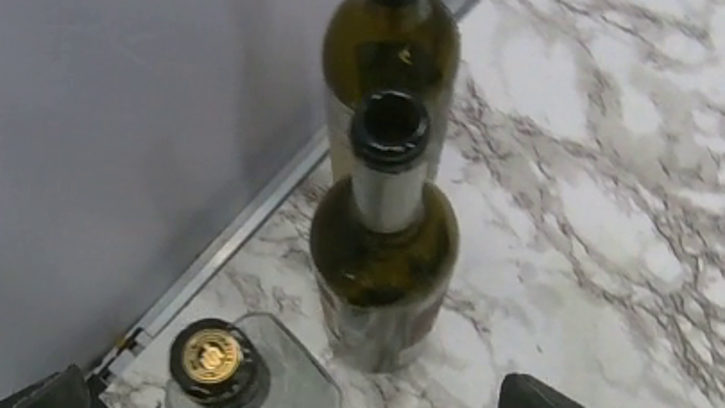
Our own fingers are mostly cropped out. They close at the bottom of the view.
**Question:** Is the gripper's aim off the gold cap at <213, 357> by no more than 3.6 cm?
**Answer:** No.

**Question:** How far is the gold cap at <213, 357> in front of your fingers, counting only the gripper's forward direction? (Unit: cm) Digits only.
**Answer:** 5.5

